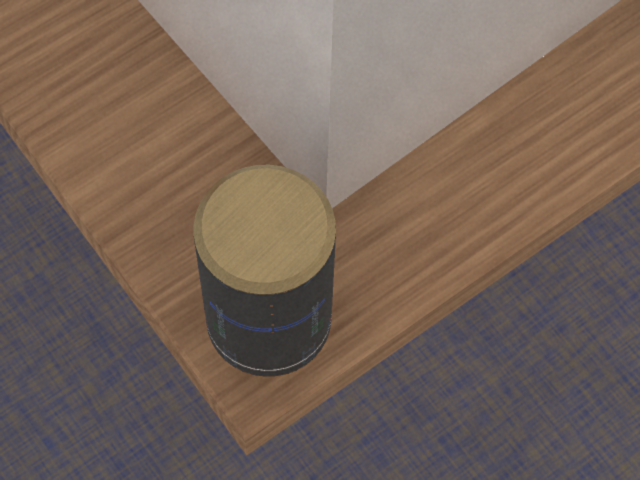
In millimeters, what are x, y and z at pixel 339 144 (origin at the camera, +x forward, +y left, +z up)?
(813, -10, 48)

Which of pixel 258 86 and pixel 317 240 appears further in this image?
pixel 258 86

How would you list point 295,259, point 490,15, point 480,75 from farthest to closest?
point 480,75, point 490,15, point 295,259

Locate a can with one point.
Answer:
(266, 268)

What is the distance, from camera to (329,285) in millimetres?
774

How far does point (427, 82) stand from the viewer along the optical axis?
82.9 centimetres

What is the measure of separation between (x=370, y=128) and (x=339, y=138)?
2.5 cm

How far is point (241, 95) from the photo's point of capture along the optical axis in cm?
87.5

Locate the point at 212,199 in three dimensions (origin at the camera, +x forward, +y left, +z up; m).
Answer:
(0.744, 0.050, 0.019)

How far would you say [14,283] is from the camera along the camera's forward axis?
5.137ft

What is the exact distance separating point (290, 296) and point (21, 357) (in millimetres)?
846

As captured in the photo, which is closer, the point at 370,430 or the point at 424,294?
the point at 424,294

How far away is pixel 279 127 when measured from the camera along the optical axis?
0.85 m

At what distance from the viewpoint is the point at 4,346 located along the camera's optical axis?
153.9cm

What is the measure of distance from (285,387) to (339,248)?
0.08 meters

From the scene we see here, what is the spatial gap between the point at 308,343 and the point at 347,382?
0.06 m

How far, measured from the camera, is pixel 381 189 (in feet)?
2.90

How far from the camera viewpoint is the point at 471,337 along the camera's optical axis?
1548 millimetres
